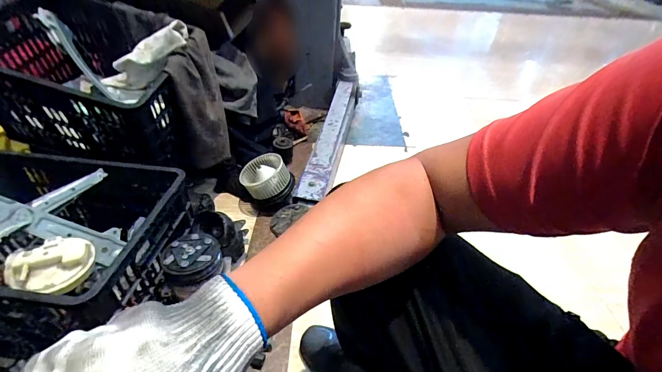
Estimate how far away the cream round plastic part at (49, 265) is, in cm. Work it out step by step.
Edge pixels: (4, 265), (94, 265)
True span ≈ 15.6 cm
Span in pixels = 94 - 4 = 90 px
Focal length ≈ 330 px
Depth = focal length × true span / span in pixels = 330 × 15.6 / 90 = 57.2 cm
